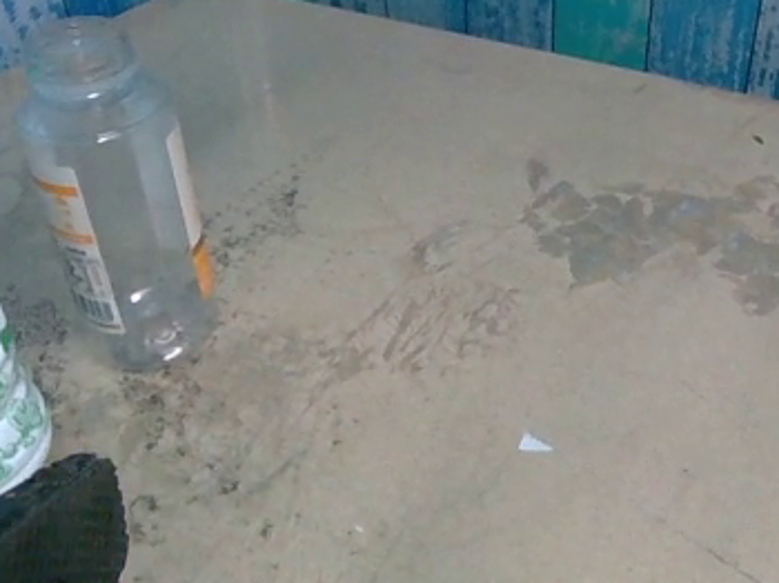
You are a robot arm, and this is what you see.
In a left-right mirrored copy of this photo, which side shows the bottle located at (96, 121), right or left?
Right
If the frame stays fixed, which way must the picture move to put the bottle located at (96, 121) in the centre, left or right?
Right
